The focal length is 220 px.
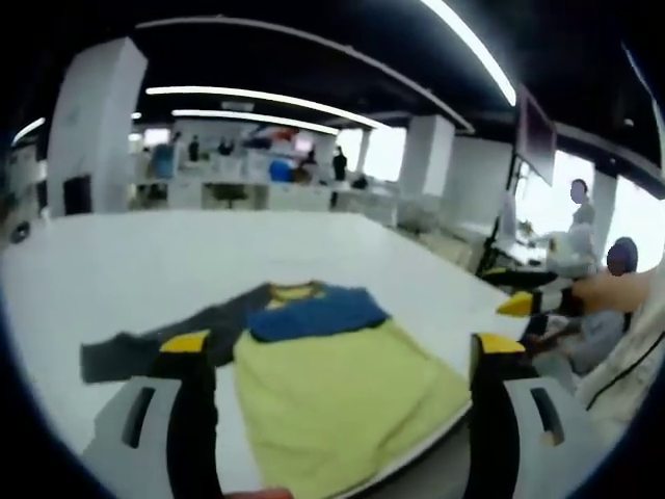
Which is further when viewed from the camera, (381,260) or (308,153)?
(308,153)

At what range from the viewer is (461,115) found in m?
3.493

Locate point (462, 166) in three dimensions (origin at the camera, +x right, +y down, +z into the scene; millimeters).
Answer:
(3002, -1876, 4613)

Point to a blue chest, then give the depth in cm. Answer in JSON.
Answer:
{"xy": [312, 312], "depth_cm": 44.3}

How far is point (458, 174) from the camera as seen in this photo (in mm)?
4735

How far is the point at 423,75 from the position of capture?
262.9 centimetres

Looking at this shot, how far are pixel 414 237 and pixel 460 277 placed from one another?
308.8 centimetres

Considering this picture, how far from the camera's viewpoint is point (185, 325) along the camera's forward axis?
12.26 inches

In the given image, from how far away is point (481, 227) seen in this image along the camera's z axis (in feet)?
7.697

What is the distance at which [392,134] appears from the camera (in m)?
6.068

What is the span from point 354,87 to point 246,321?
4.781 metres

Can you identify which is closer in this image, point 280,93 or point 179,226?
point 179,226

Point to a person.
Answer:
(613,301)

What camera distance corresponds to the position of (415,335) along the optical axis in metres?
0.430

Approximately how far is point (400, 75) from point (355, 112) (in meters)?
2.925

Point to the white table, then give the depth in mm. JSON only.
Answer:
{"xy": [156, 260], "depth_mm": 466}

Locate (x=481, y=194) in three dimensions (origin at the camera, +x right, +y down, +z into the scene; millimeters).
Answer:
(3257, -1116, 4283)

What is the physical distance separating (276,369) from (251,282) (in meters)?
0.269

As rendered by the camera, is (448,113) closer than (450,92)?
No

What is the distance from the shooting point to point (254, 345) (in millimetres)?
319
